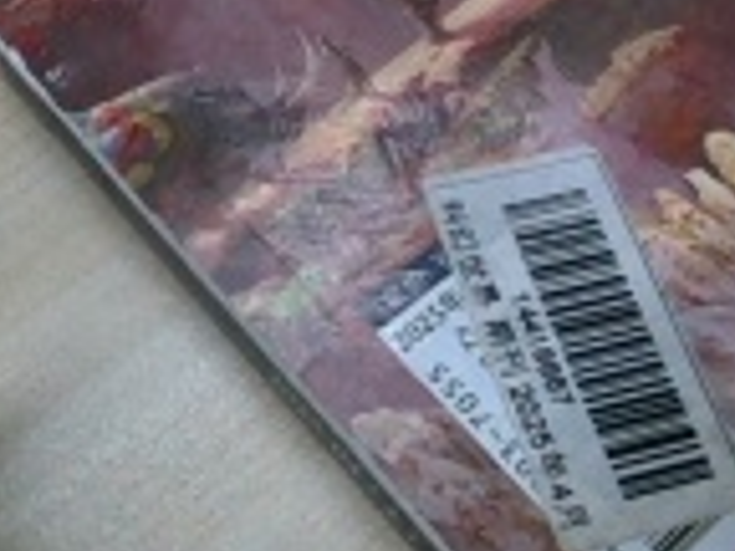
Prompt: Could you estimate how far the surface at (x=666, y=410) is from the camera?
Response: In camera coordinates, the surface at (x=666, y=410) has a depth of 10.7 cm.

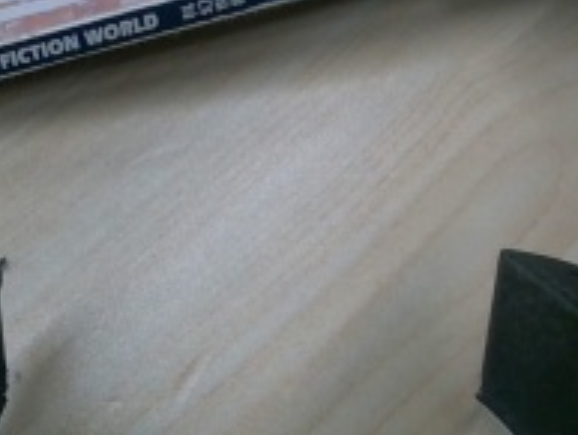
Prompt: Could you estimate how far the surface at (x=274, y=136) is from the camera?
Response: In camera coordinates, the surface at (x=274, y=136) has a depth of 12.9 cm.

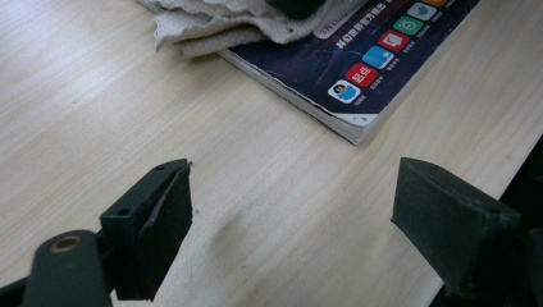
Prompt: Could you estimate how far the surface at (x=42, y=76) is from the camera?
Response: In camera coordinates, the surface at (x=42, y=76) has a depth of 17.3 cm.

